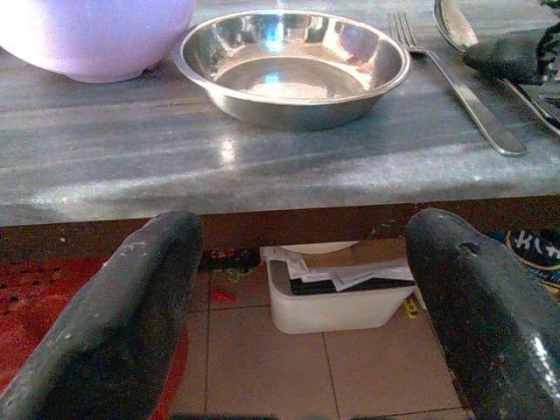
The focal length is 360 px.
- I'm trying to figure out if the spot at (157, 330) or the steel bowl @ (292, 66) is closer to the camera. Which?
= spot at (157, 330)
- I'm trying to figure out if the spot at (541, 205) or the spot at (474, 258) is closer to the camera. Which?
= spot at (474, 258)
- So how far away from us is the spot at (255, 108) in this picture, in centimeters?
= 18.5
